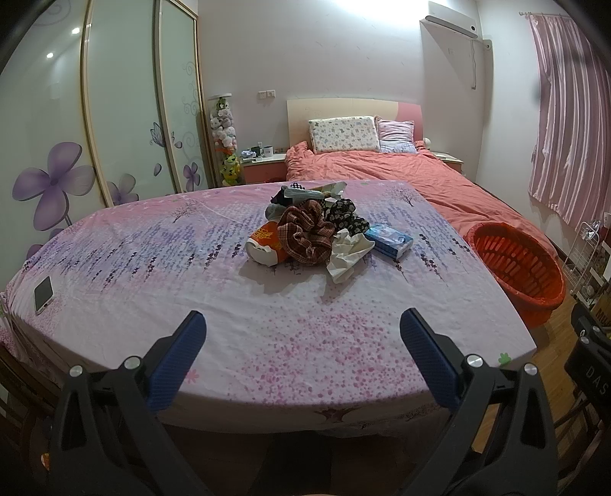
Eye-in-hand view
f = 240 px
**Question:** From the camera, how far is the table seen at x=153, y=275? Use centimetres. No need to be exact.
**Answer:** 35 centimetres

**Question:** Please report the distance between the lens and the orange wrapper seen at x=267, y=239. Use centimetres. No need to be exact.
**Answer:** 36 centimetres

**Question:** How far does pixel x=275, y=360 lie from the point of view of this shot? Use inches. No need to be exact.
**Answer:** 9 inches

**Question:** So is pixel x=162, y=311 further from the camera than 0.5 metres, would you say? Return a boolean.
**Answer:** false

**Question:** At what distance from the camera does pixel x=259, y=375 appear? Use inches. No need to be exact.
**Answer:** 8 inches

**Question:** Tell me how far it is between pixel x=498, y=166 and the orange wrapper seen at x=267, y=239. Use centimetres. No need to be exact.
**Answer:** 333 centimetres

